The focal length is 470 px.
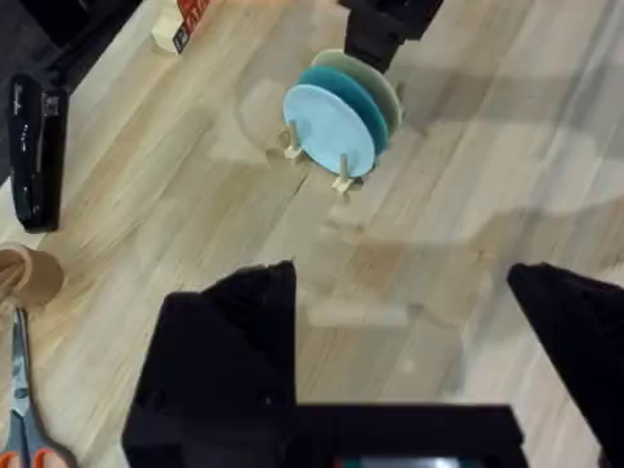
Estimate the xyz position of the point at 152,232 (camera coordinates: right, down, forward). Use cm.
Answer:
(-18.1, -0.2, 53.1)

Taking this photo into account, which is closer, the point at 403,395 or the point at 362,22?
the point at 362,22

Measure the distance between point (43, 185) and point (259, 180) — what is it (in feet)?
0.797

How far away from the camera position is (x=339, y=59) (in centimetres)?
46.8

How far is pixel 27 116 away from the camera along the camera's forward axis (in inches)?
20.39

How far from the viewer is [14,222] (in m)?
0.539

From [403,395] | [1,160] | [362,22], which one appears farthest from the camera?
[1,160]

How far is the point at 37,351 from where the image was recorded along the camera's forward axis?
1.632ft

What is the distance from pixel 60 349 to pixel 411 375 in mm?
371

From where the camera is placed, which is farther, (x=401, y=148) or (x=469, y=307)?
(x=401, y=148)

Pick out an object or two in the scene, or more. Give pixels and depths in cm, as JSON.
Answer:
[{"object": "black stapler", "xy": [33, 150], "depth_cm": 51.8}, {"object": "wooden cup", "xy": [14, 276], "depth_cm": 46.6}, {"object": "rack", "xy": [345, 183], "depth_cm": 52.3}]

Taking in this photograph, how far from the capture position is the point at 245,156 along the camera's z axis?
55.4cm

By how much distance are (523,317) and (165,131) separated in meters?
0.451

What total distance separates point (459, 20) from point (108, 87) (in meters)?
0.445

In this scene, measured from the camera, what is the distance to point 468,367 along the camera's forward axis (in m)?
0.480

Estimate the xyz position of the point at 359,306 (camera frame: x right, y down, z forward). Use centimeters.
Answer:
(5.0, 7.6, 50.0)

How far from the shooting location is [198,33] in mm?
605

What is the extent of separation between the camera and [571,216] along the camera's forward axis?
521 millimetres
